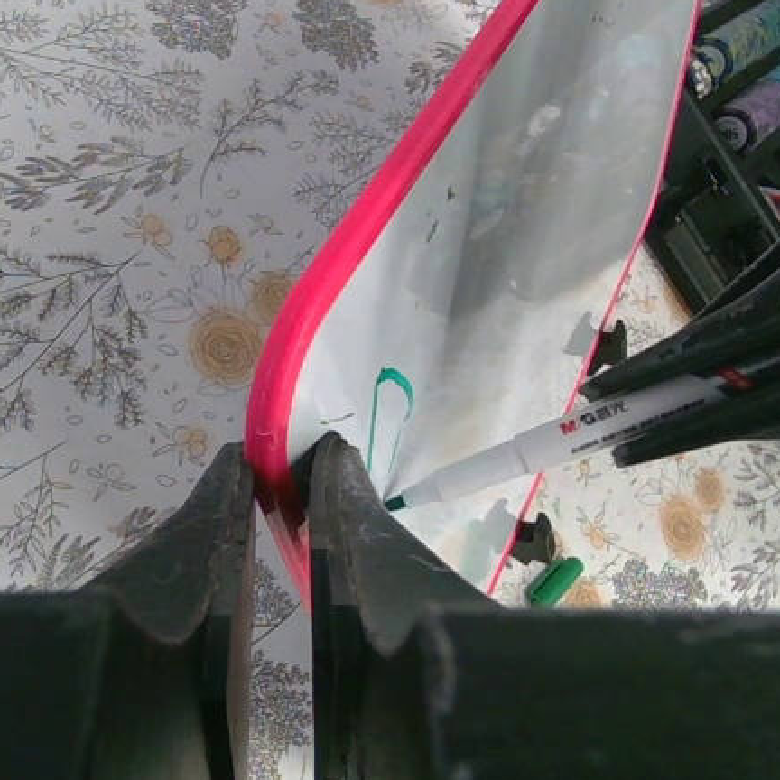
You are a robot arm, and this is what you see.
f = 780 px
Q1. What is the depth gap between the gripper fingertips and the white marker, along the approach direction only? Measure in cm.
A1. To be level with the white marker, the gripper must still advance 2.0 cm.

Q2. How far should the hand move laterally to line up with the white marker? Measure in cm.
A2. Seen from the wrist camera, the white marker is offset from the fingertips by 7.1 cm to the right.

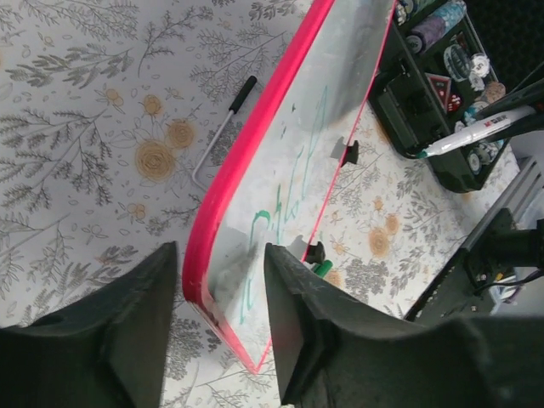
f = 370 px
Q3. What is the depth gap between the gripper fingertips and the marker located at column 494, row 123, along the approach direction only? Measure in cm.
A3. To be level with the marker located at column 494, row 123, the gripper must still advance 9.6 cm.

Q4. How far should the hand move laterally to line up with the marker located at column 494, row 123? Measure in cm.
A4. Seen from the wrist camera, the marker located at column 494, row 123 is offset from the fingertips by 16.1 cm to the right.

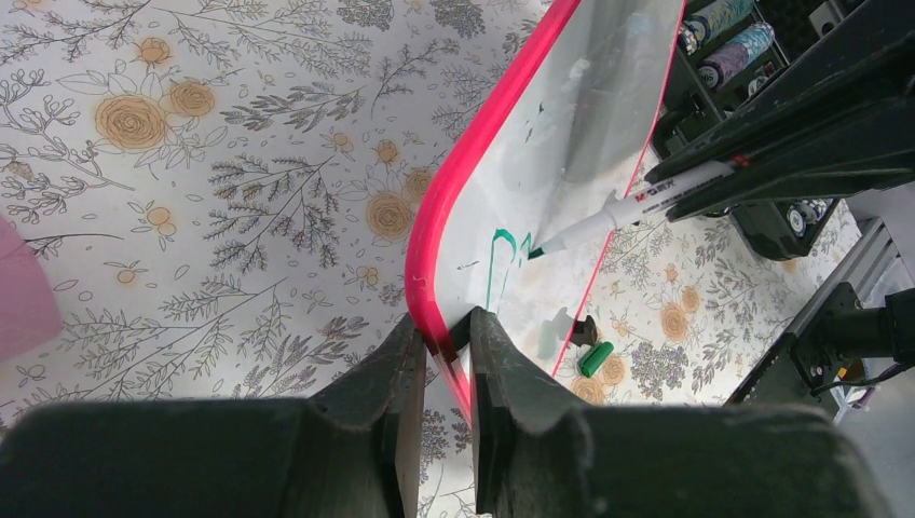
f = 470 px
Q5. What is the depth gap between the gripper fingertips and the marker, along the approach direction only? Measure in cm.
A5. To be level with the marker, the gripper must still advance 4.5 cm.

Q6. How far should the hand move laterally to line up with the marker? Measure in cm.
A6. Seen from the wrist camera, the marker is offset from the fingertips by 6.4 cm to the right.

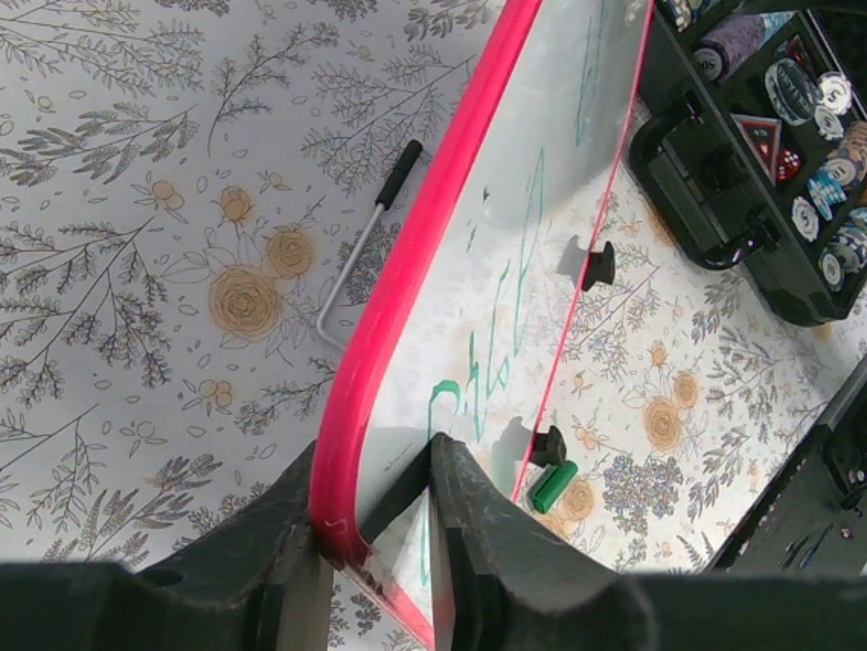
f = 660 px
Q7. What is the depth gap between the gripper fingertips and the board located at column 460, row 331, along the approach direction only? Measure in cm.
A7. To be level with the board, the gripper must still advance 1.7 cm.

Q8. How far should the hand move laterally to line up with the marker located at column 550, row 484? Measure in cm.
A8. Seen from the wrist camera, the marker located at column 550, row 484 is offset from the fingertips by 10.0 cm to the right.

